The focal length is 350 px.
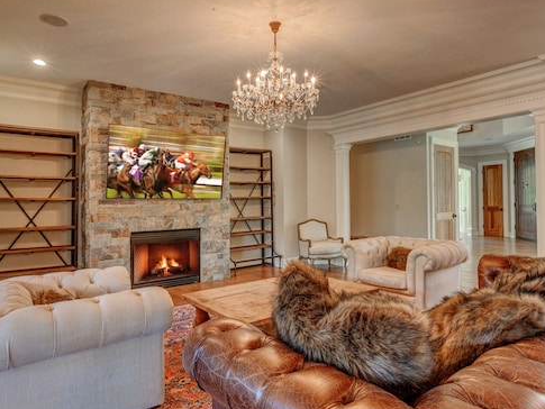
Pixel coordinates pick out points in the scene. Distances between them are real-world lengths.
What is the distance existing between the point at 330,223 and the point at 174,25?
476 centimetres

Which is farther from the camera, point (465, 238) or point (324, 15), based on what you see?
point (465, 238)

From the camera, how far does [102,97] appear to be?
457cm

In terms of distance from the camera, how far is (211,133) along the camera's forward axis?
5.51 m

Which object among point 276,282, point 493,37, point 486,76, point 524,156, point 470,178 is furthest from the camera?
point 470,178

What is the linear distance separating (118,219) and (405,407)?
4.60 meters

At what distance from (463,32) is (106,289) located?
148 inches

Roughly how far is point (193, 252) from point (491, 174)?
9.68 meters

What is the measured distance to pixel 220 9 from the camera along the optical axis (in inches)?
112

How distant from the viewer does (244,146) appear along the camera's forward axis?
21.6ft

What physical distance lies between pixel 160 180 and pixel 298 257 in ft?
10.1

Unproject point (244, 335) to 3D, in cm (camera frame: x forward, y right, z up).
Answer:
(119, -9, -44)

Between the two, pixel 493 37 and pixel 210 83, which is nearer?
pixel 493 37

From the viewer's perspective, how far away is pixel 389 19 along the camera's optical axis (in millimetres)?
3028

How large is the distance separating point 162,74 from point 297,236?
3.76 m

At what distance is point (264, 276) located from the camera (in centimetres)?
583

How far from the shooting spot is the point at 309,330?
1.08 meters

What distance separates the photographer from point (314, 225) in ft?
22.1

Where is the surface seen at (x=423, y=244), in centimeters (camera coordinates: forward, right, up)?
(414, 175, -46)

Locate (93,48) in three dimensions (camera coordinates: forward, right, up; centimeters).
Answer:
(354, -184, 160)

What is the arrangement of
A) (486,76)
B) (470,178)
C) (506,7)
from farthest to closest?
(470,178)
(486,76)
(506,7)

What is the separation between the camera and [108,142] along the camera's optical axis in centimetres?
458

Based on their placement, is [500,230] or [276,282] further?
[500,230]
